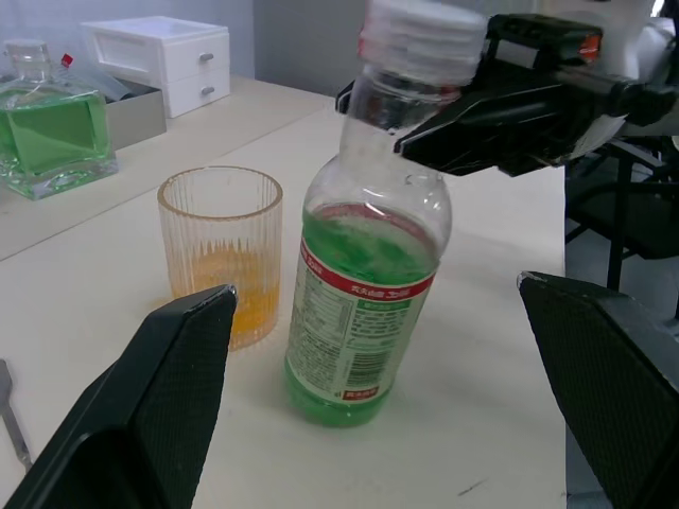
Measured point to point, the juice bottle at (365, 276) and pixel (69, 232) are 31cm apart.
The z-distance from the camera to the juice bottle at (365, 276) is 18cm.
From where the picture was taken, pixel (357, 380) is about 21cm away.
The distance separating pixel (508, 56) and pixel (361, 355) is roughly 15cm.
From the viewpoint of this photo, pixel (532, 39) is 17cm away.
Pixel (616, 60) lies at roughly 17cm from the camera.
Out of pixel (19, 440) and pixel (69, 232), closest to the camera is pixel (19, 440).
